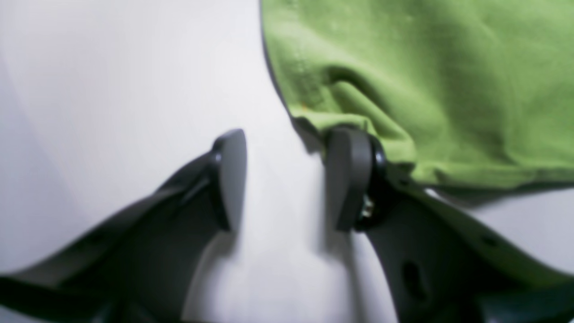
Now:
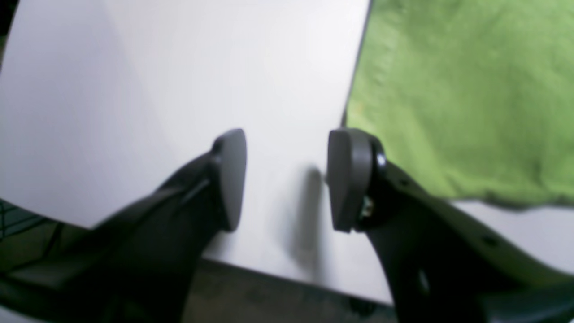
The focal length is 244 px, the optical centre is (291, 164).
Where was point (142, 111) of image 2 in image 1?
[30, 156]
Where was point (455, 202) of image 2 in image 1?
hidden
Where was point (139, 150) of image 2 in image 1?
[33, 201]
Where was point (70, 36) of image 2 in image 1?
out of view
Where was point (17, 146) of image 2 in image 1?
out of view
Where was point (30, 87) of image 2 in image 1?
out of view
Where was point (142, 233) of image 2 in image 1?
on the gripper
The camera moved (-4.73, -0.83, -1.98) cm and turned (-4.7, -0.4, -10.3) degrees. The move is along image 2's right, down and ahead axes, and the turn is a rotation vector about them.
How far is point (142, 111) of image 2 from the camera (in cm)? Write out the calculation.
Same point in image 1: (30, 156)
Lens distortion: too large to triangulate
Depth by eye ~ 15.2 cm
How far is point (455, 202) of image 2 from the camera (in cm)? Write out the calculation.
Same point in image 1: hidden, so can't triangulate
Depth by eye ~ 13.9 cm
